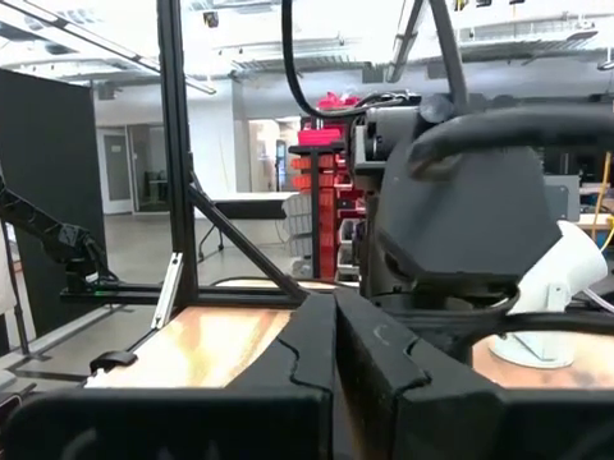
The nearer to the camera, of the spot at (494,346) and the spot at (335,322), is the spot at (335,322).
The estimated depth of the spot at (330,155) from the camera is 261 cm.
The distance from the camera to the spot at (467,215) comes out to 16 cm.
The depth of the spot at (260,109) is 488 cm.
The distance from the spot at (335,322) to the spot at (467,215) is 9 cm.
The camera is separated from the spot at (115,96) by 474 cm.
